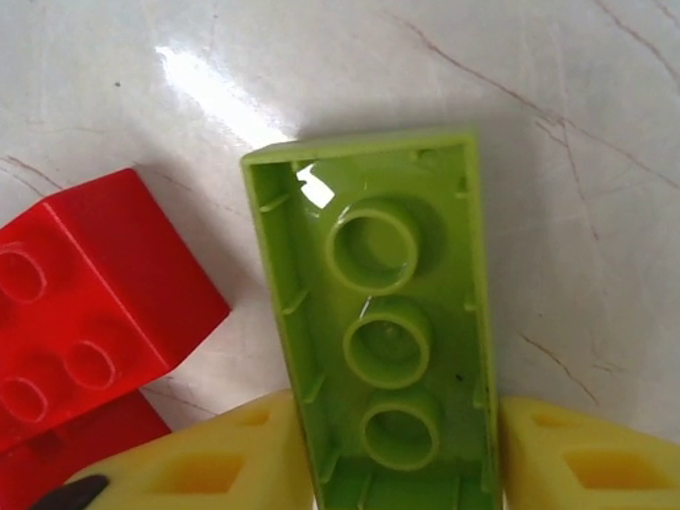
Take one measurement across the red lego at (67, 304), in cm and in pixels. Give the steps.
True size ≈ 3.2 cm
Edges: (24, 212), (112, 399)
Size in pixels = sqrt((112 - 24)^2 + (399 - 212)^2) = 207 px
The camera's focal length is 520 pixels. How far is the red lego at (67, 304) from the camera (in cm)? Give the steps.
Depth = focal length * true size / size in pixels = 520 * 3.2 / 207 = 8.0 cm
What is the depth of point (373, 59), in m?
0.076
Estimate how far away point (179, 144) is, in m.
0.087
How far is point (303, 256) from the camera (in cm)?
8.2
